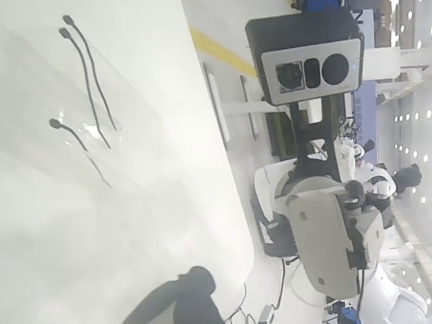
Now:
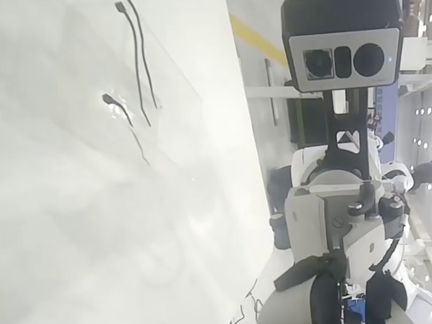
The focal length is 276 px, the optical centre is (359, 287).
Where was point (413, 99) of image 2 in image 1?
[391, 106]
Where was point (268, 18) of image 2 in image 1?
[241, 37]
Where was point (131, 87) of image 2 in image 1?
[85, 111]
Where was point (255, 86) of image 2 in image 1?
[232, 102]
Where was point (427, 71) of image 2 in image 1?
[402, 78]
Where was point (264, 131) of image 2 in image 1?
[245, 146]
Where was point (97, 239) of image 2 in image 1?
[57, 264]
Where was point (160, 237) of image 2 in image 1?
[128, 258]
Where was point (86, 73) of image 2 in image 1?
[37, 99]
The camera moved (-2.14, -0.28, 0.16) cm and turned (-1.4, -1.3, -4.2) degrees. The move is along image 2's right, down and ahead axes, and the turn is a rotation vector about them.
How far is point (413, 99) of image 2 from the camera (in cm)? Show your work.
In image 1: (391, 106)
Lens distortion: small
With the camera's turn undone = (391, 106) rotated by (1.4, 1.3, 4.2) degrees = (412, 99)
Parallax in x = 412 - 413 = -1 px, too small to triangulate
Estimated depth: about 616.6 cm
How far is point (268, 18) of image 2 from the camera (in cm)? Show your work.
In image 1: (241, 37)
Lens distortion: small
With the camera's turn undone = (241, 37) rotated by (1.4, 1.3, 4.2) degrees = (265, 19)
Parallax in x = 265 - 268 = -3 px, too small to triangulate
Estimated depth: about 235.3 cm
